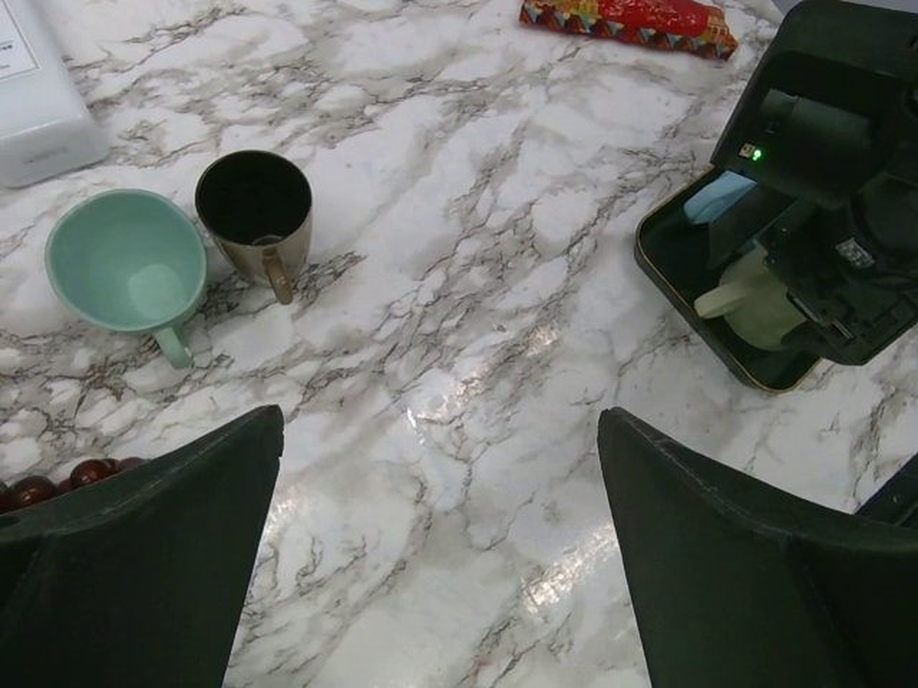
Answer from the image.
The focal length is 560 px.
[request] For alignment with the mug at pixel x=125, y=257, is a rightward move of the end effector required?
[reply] No
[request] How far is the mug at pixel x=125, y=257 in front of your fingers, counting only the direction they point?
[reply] 0.209 m
